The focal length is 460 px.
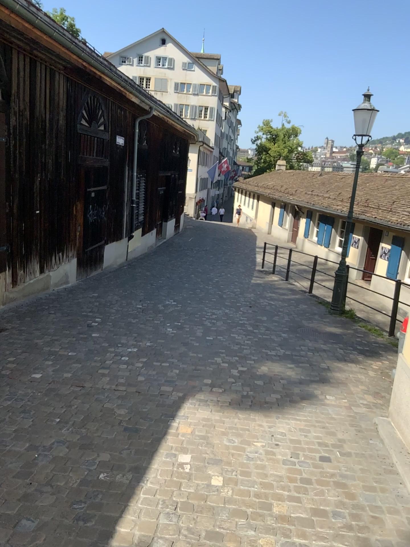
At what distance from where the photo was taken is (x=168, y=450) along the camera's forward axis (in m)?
3.09

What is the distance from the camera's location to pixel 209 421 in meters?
3.61

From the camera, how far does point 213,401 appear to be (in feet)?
13.2

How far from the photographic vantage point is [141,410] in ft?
12.3

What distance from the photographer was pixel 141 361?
16.4ft

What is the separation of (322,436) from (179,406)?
1.19 metres

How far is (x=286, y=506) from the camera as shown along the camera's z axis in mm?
2551

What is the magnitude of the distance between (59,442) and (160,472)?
30.5 inches

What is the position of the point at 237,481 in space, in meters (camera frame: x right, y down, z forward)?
(0.19, 1.27, 2.78)

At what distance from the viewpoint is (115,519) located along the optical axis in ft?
7.78

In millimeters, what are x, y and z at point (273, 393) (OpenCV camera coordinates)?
(642, 1154, 4352)

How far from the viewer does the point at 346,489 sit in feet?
9.06

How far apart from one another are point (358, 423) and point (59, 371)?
9.20 feet

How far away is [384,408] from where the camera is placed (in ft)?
13.9

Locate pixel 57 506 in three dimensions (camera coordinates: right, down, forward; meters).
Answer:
(-0.79, 1.25, 2.44)
